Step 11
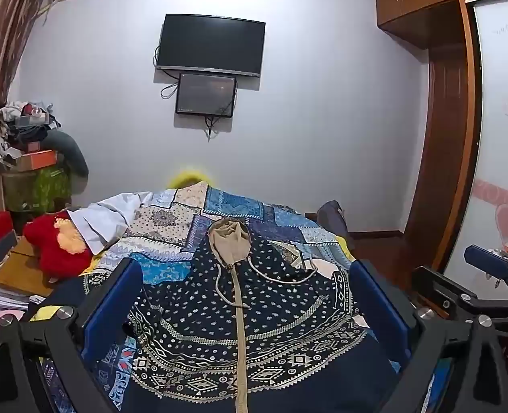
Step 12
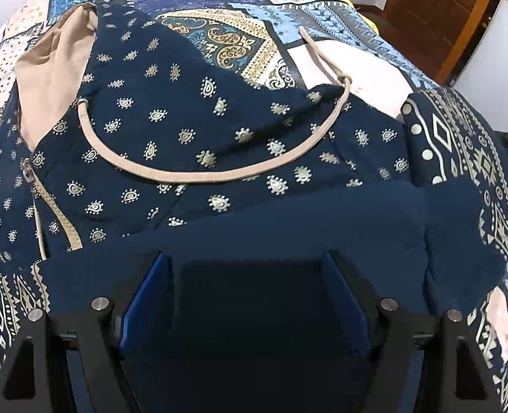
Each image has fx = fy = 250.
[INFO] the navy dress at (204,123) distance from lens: 0.4ft
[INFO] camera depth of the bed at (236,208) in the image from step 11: 3.5ft
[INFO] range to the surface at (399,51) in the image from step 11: 5.6ft
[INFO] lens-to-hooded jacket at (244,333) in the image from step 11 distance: 1.4ft
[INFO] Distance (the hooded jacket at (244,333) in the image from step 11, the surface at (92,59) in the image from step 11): 6.5ft
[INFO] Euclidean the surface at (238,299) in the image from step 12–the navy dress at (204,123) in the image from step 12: 0.3ft
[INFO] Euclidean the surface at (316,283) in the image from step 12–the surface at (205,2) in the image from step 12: 1.0ft
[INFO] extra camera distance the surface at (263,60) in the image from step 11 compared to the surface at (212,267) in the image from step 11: 3.0ft
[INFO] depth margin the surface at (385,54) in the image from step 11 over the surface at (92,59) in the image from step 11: 1.2ft
